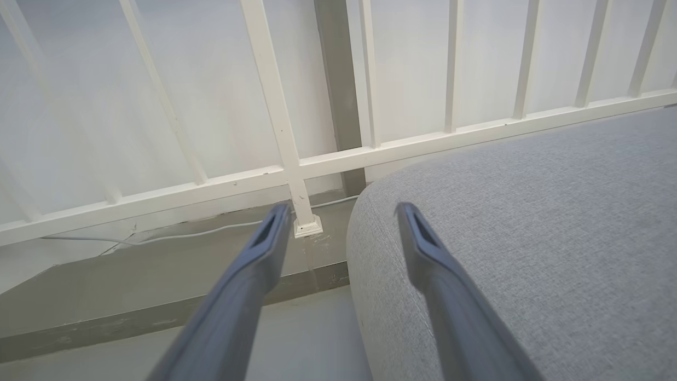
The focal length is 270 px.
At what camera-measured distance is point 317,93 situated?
78.0cm

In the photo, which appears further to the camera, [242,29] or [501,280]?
[242,29]

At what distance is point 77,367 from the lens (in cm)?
51.8

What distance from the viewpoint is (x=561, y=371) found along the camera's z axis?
129mm

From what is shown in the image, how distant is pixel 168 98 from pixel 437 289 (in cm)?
58.2

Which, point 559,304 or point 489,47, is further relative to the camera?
point 489,47

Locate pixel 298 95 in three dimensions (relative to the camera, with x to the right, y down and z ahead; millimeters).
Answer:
(-116, -274, 770)

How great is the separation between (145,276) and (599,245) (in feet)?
2.635

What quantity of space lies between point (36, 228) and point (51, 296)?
7.38 inches

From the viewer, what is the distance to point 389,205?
29.4 centimetres

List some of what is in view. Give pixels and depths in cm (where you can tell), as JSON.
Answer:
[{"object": "grey seat", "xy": [531, 240], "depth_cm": 19.1}, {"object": "white railing", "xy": [279, 131], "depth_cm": 56.0}, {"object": "thin white cable", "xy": [203, 233]}]

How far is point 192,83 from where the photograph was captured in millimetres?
691

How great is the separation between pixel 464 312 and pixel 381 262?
197 millimetres

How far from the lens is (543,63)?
0.748 metres

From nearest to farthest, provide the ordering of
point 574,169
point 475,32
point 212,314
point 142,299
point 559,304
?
1. point 212,314
2. point 559,304
3. point 574,169
4. point 142,299
5. point 475,32

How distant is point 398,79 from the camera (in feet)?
2.490

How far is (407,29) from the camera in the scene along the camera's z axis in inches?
27.61

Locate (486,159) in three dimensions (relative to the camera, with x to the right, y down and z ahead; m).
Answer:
(0.166, -0.035, 0.302)
